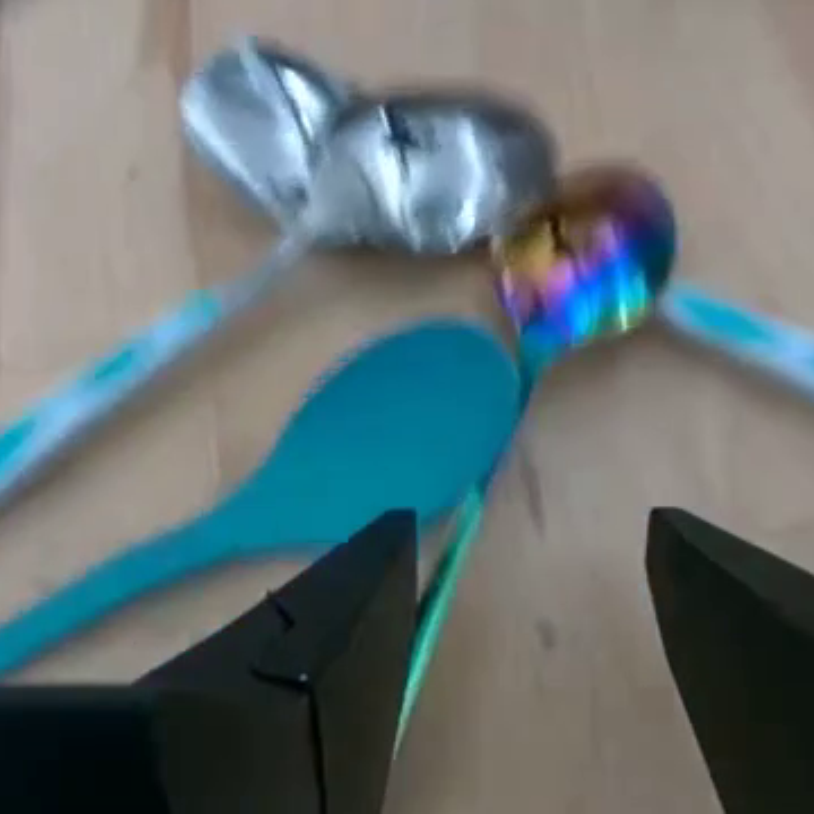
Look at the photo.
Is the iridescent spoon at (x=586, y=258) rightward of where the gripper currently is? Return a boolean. True
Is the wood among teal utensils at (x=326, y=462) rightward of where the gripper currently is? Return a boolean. False
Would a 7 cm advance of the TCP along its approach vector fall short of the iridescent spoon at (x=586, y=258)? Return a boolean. False
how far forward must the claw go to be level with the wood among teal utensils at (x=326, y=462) 3.3 cm
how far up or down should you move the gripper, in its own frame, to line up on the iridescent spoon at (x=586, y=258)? 3.4 cm up
